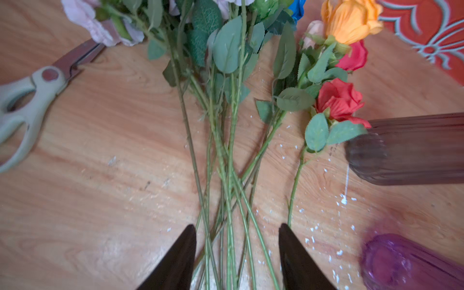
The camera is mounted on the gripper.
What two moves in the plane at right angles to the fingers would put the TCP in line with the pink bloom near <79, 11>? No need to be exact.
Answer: left 6 inches, up 5 inches
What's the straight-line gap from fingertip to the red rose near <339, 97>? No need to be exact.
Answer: 9 inches
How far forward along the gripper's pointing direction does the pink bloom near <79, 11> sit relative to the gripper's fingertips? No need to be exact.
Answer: 6 inches
